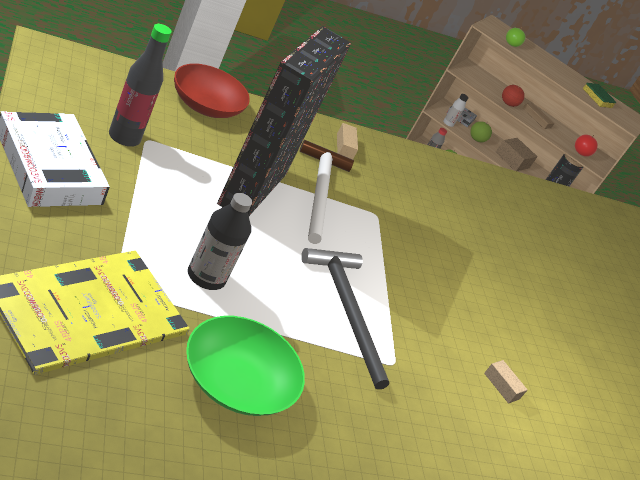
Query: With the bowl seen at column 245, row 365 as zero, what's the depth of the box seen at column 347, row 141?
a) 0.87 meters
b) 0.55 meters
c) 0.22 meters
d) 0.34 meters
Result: b
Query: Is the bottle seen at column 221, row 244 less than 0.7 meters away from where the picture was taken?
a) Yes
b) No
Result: b
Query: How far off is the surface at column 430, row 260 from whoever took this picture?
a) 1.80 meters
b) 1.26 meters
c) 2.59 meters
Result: a
